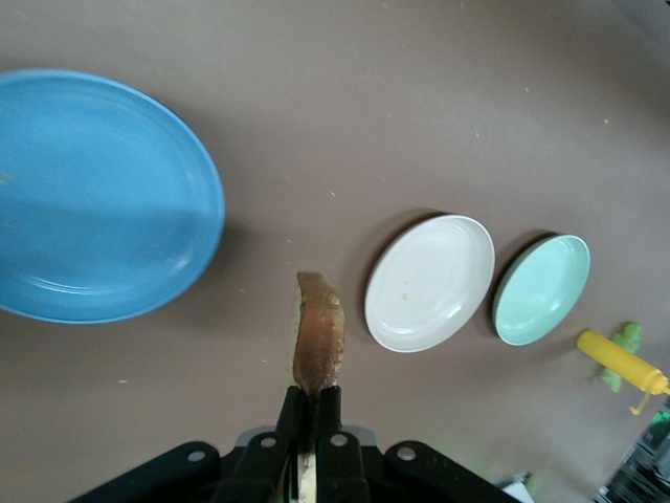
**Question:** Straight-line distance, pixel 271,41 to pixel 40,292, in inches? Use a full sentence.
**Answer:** Going straight from pixel 271,41 to pixel 40,292 covers 11.1 in.

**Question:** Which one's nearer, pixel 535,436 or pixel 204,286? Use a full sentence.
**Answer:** Between pixel 535,436 and pixel 204,286, the one that comes first in depth is pixel 204,286.

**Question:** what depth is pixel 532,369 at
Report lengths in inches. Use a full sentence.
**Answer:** In camera coordinates, pixel 532,369 has a depth of 31.3 in.

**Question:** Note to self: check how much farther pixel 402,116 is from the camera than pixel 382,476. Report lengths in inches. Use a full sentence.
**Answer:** Depth-wise, pixel 402,116 exceeds pixel 382,476 by 12.4 in.

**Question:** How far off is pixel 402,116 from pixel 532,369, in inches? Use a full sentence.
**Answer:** The Euclidean distance from pixel 532,369 to pixel 402,116 measures 24.0 in.

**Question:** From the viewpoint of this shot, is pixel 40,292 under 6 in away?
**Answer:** Nope

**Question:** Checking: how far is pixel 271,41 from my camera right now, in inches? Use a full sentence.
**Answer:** Pixel 271,41 appears at a camera distance of 13.3 in.

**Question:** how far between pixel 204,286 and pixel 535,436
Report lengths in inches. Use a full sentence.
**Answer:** The 3D distance between pixel 204,286 and pixel 535,436 comes to 35.4 in.

